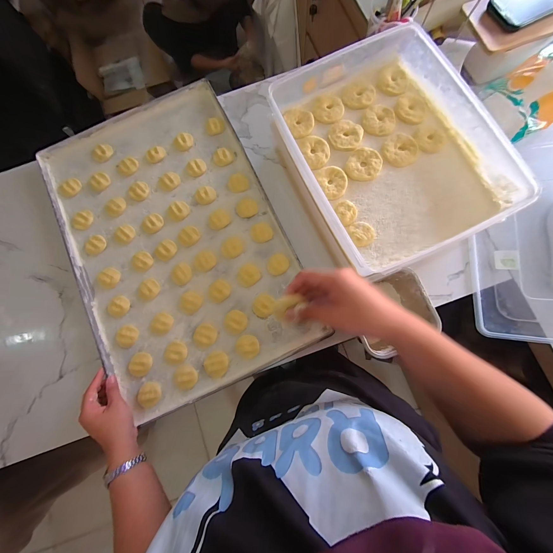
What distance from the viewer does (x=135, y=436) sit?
1.325ft

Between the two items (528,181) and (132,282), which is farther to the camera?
(132,282)

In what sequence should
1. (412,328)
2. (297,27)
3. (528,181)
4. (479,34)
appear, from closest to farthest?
(412,328)
(528,181)
(479,34)
(297,27)

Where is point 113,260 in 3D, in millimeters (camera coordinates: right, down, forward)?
(-332, -33, 495)

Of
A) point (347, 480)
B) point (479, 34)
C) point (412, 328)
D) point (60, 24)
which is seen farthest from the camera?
point (60, 24)

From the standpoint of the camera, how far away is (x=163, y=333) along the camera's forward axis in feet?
1.512

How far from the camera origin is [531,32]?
17.72 inches

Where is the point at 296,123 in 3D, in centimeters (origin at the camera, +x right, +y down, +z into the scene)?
(3.7, -28.0, 44.5)

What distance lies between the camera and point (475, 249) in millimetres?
459

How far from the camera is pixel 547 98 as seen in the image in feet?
1.325

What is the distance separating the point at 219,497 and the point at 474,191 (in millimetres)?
545

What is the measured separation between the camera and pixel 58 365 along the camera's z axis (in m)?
0.466

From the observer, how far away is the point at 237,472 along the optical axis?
0.208 metres

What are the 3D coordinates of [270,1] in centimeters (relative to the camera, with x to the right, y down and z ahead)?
(-1.9, -95.6, 84.4)

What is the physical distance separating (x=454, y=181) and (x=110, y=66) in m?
1.951

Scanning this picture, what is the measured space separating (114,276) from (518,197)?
2.331 feet

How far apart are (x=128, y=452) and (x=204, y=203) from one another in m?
0.454

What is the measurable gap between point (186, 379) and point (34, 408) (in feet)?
0.978

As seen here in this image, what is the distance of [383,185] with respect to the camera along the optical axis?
41.9 cm

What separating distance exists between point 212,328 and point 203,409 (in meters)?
0.979

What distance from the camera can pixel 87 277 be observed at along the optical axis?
1.627ft

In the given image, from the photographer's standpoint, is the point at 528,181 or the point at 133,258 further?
the point at 133,258
